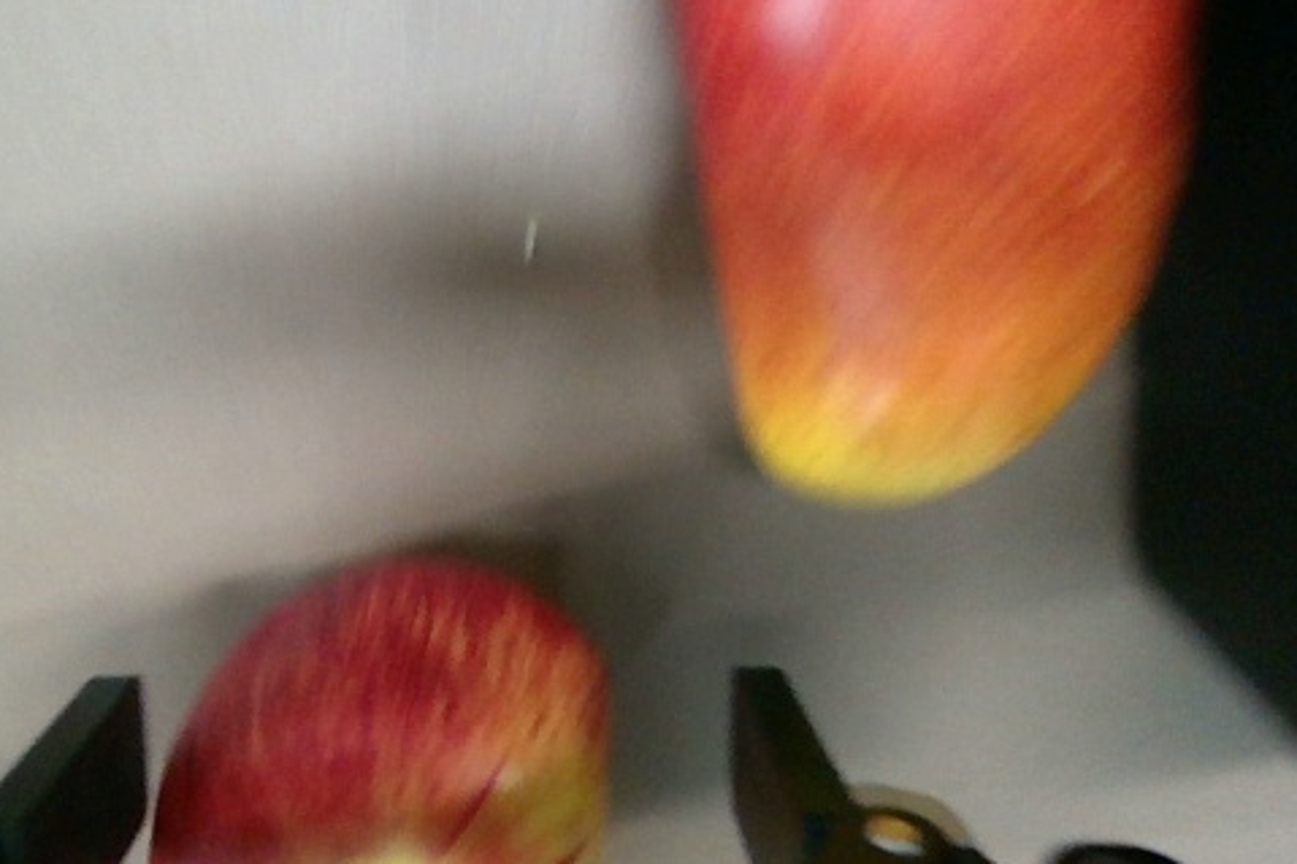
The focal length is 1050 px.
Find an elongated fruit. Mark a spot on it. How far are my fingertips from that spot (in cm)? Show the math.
Where the fingertips would meet: pixel (443, 701), depth ≈ 16.4 cm
Elongated fruit: pixel (932, 50), depth ≈ 11.7 cm
Ahead = object depth - fingertip depth = 11.7 - 16.4 = -4.7 cm
Right of the fingertips ≈ 5.8 cm
Down from the fingertips ≈ -9.1 cm
Distance = √(ahead² + right² + down²) = √((-4.7)² + 5.8² + (-9.1)²) = 11.8 cm
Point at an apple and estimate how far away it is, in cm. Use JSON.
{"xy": [380, 754], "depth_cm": 13.8}
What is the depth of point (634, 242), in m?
0.176
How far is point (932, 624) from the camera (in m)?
0.194
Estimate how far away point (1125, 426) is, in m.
0.186
